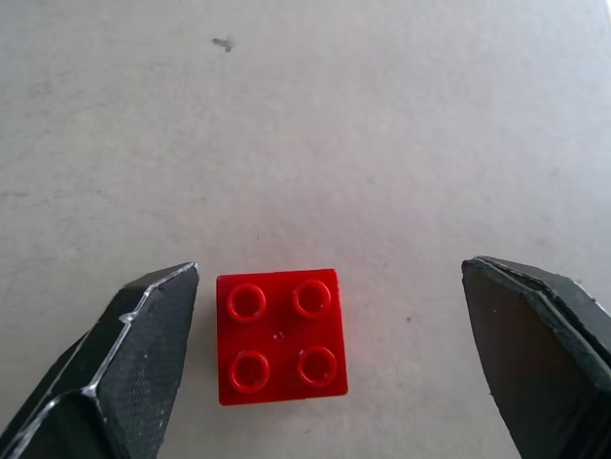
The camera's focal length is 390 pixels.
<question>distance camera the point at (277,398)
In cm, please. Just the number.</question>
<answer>9.4</answer>
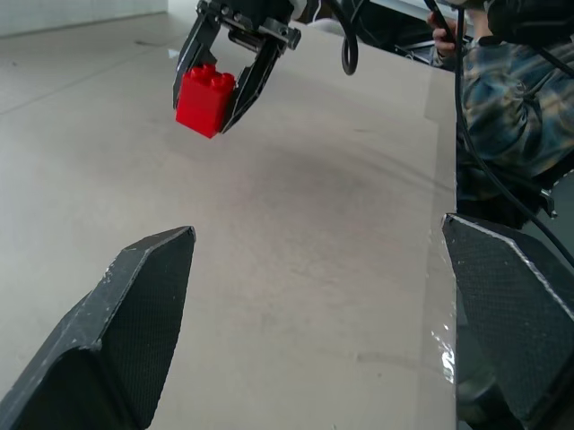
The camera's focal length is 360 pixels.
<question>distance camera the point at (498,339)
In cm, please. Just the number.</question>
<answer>7.6</answer>
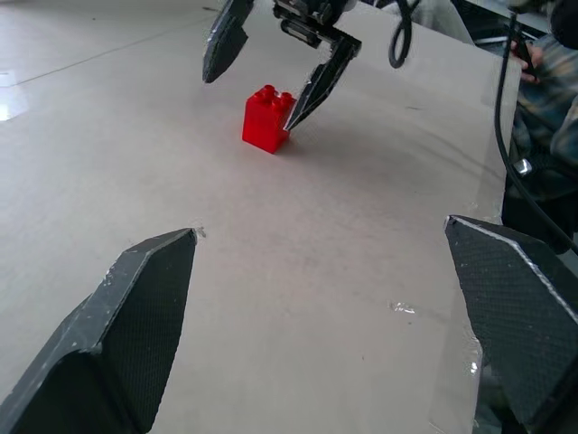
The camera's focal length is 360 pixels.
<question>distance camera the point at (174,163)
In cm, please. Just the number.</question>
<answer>25.4</answer>
